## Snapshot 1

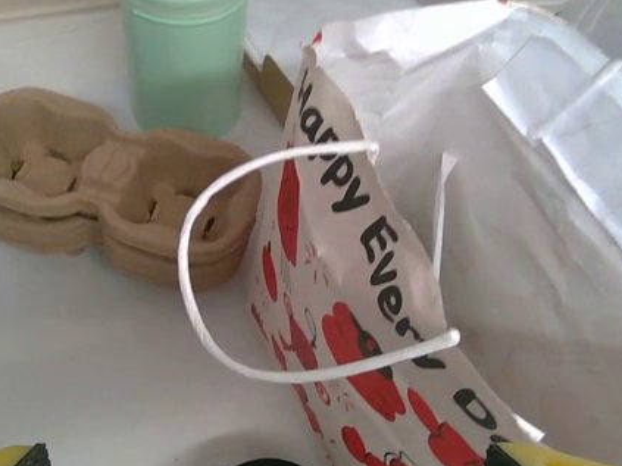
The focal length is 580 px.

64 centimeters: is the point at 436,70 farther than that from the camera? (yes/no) no
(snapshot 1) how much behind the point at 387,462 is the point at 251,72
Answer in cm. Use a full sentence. The point at 251,72 is farther from the camera than the point at 387,462 by 30.7 centimeters.
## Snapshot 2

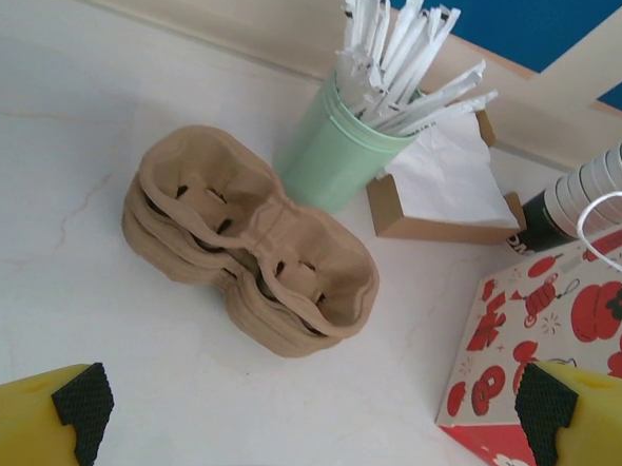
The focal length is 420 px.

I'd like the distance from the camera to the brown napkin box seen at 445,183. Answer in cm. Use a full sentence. The brown napkin box seen at 445,183 is at a depth of 54.8 centimeters.
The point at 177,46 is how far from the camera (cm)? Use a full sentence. The camera sees the point at 177,46 at a depth of 51.0 centimeters.
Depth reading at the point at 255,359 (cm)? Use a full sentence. Seen from the camera, the point at 255,359 lies at a depth of 39.3 centimeters.
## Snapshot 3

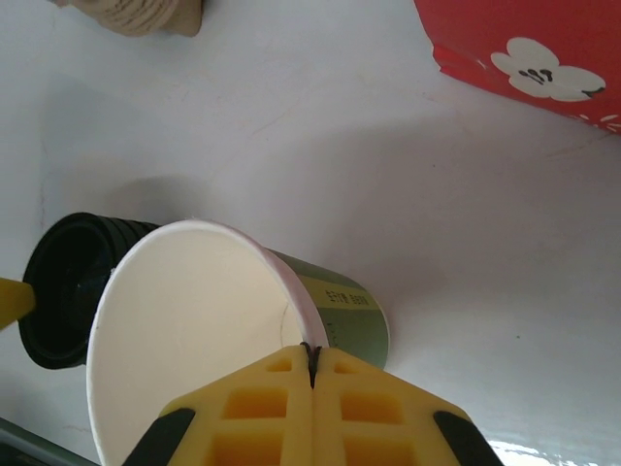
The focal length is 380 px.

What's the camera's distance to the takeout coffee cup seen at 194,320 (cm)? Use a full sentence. The z-distance from the camera to the takeout coffee cup seen at 194,320 is 15.2 centimeters.
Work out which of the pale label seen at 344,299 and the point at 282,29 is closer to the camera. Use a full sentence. Comparing the pale label seen at 344,299 and the point at 282,29, the smaller distance from the camera belongs to the pale label seen at 344,299.
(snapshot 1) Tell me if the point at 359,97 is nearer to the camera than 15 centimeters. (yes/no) no
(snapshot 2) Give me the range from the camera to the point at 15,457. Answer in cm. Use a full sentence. The distance between the lens and the point at 15,457 is 6.6 centimeters.
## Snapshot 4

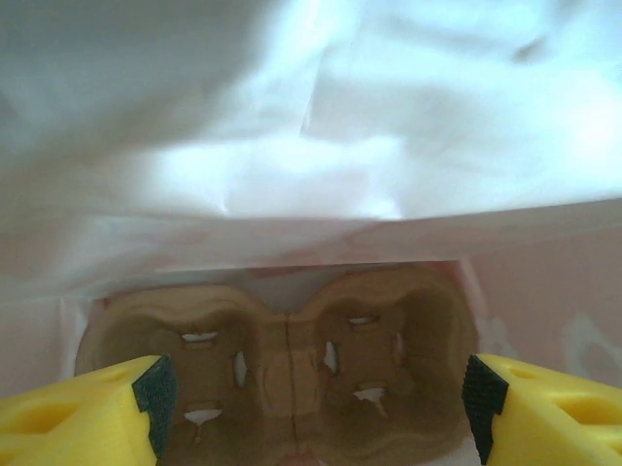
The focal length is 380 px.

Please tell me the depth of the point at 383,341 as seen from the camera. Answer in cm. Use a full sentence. The camera is separated from the point at 383,341 by 24.6 centimeters.
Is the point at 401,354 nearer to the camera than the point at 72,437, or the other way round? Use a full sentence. From the camera's viewpoint, the closer of the point at 72,437 and the point at 401,354 is the point at 72,437.
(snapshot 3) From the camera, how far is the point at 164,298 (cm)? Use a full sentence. The scene depth at the point at 164,298 is 14.2 centimeters.
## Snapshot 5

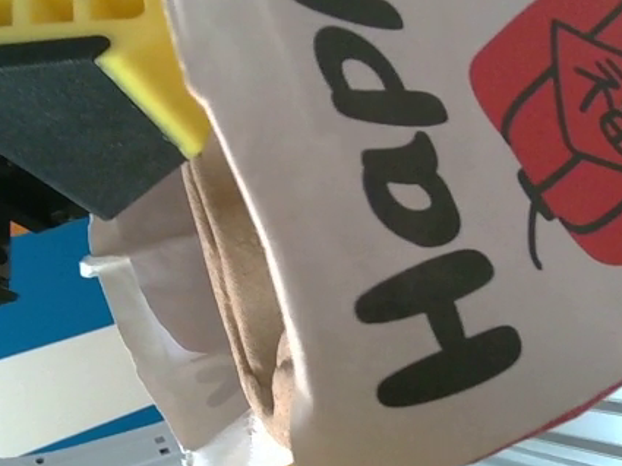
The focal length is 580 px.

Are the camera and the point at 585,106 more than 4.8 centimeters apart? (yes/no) yes
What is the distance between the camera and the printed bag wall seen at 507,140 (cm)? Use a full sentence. In camera coordinates, the printed bag wall seen at 507,140 has a depth of 7.4 centimeters.
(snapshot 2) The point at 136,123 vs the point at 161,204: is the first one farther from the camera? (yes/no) yes
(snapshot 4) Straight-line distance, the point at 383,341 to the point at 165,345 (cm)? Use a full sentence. From the point at 383,341 to the point at 165,345 it is 13.3 centimeters.
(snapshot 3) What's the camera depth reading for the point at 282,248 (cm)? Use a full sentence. The point at 282,248 has a depth from the camera of 23.2 centimeters.
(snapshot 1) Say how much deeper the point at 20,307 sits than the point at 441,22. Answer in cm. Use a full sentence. The depth of the point at 20,307 minus the depth of the point at 441,22 comes out to 15.0 centimeters.
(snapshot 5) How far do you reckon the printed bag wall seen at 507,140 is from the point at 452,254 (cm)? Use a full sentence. The vector from the printed bag wall seen at 507,140 to the point at 452,254 has a length of 1.9 centimeters.
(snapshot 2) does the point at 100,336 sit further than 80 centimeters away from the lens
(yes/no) no
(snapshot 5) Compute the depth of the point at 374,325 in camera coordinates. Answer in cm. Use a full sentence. The camera's distance to the point at 374,325 comes out to 6.3 centimeters.
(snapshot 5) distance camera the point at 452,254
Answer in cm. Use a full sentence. Seen from the camera, the point at 452,254 lies at a depth of 6.6 centimeters.
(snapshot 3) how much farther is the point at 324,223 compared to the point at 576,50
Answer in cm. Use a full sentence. Along the depth axis, the point at 324,223 lies beyond the point at 576,50 by 11.5 centimeters.
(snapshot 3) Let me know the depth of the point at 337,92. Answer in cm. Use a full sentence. Measured from the camera, the point at 337,92 is 22.4 centimeters away.
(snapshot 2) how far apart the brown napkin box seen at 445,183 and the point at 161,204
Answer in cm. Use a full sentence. Measured point to point, the brown napkin box seen at 445,183 and the point at 161,204 are 38.4 centimeters apart.
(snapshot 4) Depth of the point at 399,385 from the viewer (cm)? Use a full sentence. In camera coordinates, the point at 399,385 has a depth of 24.2 centimeters.
